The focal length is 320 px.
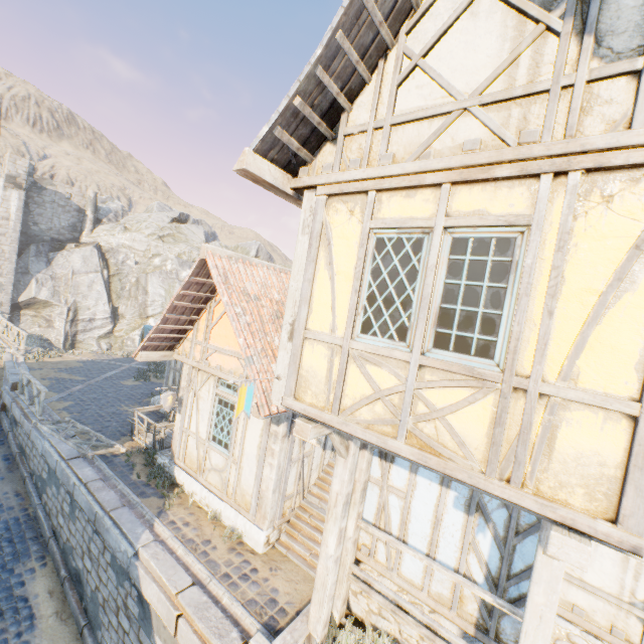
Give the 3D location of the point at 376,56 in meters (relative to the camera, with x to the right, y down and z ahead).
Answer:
(0.64, -3.12, 3.79)

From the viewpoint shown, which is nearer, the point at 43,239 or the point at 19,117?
the point at 43,239

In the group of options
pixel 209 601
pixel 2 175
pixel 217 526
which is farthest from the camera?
pixel 2 175

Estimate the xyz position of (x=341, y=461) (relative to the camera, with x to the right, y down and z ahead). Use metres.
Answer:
(0.31, 2.20, 5.08)

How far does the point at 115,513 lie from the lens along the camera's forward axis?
720 cm

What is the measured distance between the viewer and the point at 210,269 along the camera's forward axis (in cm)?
695

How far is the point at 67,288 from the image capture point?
112 feet

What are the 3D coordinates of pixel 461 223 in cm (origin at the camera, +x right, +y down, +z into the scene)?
(139, -98, 321)

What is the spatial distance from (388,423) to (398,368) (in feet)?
1.99

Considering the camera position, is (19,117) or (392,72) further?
(19,117)

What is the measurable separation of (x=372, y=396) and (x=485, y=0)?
4.23m

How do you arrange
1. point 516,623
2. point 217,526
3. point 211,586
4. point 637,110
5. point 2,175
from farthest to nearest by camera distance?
point 2,175, point 217,526, point 211,586, point 516,623, point 637,110

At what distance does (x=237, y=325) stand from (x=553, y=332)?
5281mm

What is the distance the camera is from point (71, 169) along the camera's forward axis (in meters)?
64.3

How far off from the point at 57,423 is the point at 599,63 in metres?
15.2

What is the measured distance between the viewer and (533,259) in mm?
2824

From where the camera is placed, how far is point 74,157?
72500 millimetres

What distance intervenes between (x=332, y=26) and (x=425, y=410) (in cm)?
408

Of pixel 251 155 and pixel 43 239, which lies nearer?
pixel 251 155

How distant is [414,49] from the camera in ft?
12.0

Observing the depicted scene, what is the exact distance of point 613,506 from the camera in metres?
2.46

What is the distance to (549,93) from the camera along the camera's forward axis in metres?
2.81

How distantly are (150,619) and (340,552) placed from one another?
13.1 feet
